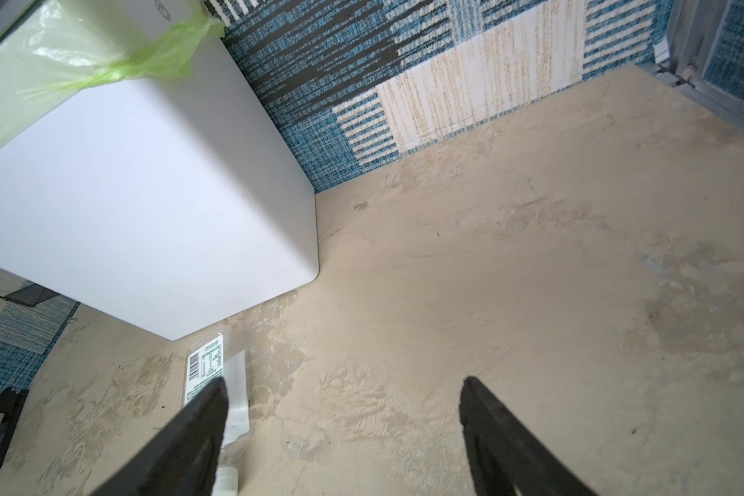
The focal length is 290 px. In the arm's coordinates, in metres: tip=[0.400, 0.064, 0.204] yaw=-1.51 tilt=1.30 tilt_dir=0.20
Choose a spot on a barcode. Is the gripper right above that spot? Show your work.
Barcode: pixel (195, 358)
Spot straight below the gripper: (457, 482)
Error right in the picture: about -0.262 m
Error up in the picture: about 0.121 m
Picture right, in the arm's axes = (cos(yaw), sin(yaw)) = (cos(-1.51), sin(-1.51)) = (0.061, -0.998)
Picture up, in the arm's axes = (-sin(yaw), cos(yaw)) = (0.998, 0.061)
Move = error right * picture right + error up * picture up = -0.262 * (0.061, -0.998) + 0.121 * (0.998, 0.061) = (0.105, 0.269) m
Goal = tip + move = (0.400, 0.064) + (0.105, 0.269) = (0.505, 0.333) m
Length of the move = sqrt(0.105^2 + 0.269^2) = 0.289 m
Lined up (within 0.02 m)? 0.289 >= 0.02, so no
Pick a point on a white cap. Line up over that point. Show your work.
White cap: pixel (226, 473)
Spot straight below the gripper: (457, 482)
Error right in the picture: about -0.194 m
Error up in the picture: about 0.017 m
Picture right, in the arm's axes = (cos(yaw), sin(yaw)) = (cos(-1.51), sin(-1.51)) = (0.061, -0.998)
Picture up, in the arm's axes = (-sin(yaw), cos(yaw)) = (0.998, 0.061)
Move = error right * picture right + error up * picture up = -0.194 * (0.061, -0.998) + 0.017 * (0.998, 0.061) = (0.005, 0.195) m
Goal = tip + move = (0.400, 0.064) + (0.005, 0.195) = (0.405, 0.259) m
Length of the move = sqrt(0.005^2 + 0.195^2) = 0.195 m
Lined up before the move (within 0.02 m)? 0.195 >= 0.02, so no
